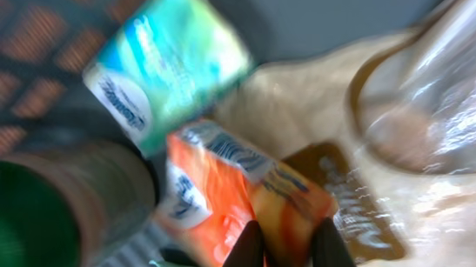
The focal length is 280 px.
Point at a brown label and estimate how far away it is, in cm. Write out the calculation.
Pixel: (362, 222)
Endpoints: (308, 147), (386, 259)
Span in pixels = √((386 - 308)² + (259 - 147)²) = 136 px
Actual span ≈ 6.9 cm
Distance = focal length · actual span / span in pixels = 280 · 6.9 / 136 = 14.2 cm
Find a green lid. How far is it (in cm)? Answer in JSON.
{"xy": [39, 233], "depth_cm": 10.0}
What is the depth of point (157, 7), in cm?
12.9
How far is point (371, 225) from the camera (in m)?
0.137
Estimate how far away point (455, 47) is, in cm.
12.3
